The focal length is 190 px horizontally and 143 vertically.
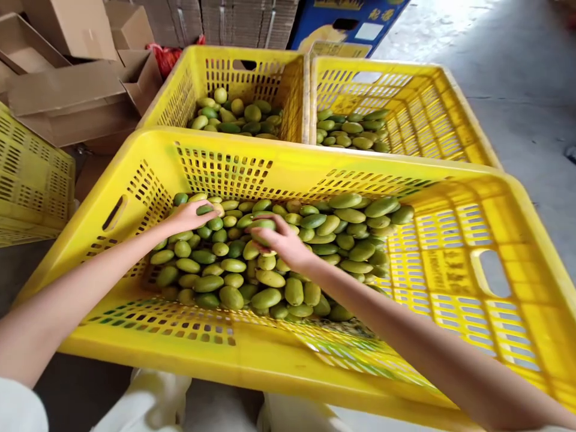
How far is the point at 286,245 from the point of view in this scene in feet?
0.938

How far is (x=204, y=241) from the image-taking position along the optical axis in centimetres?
47.6

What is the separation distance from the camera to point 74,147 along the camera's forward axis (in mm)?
453

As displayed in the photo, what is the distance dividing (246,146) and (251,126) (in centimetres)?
29.9

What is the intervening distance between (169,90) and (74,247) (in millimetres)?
509

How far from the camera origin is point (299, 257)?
0.287 m

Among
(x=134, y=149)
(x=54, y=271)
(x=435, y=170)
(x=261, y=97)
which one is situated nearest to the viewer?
(x=54, y=271)

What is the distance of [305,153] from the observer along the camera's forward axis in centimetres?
34.5

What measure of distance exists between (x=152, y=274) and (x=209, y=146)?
43.8cm

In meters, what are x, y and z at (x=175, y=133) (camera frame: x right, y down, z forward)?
(-0.184, -0.188, 0.275)

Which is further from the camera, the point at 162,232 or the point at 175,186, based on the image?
the point at 175,186

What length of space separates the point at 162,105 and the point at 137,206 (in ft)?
1.057

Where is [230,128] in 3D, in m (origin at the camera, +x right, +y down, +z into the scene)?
(-0.164, -0.346, 0.538)

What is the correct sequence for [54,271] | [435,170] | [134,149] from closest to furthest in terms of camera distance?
[54,271] < [134,149] < [435,170]

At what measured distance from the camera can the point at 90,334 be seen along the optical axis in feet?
0.475

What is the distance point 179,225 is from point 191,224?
0.90 inches

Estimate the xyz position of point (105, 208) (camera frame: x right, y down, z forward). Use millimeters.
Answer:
(-264, -15, 208)

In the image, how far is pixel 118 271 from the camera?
0.183m

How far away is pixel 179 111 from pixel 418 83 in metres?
0.681

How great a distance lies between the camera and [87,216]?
17.9 cm

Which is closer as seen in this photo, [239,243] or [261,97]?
[239,243]

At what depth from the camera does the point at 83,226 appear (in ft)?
0.569
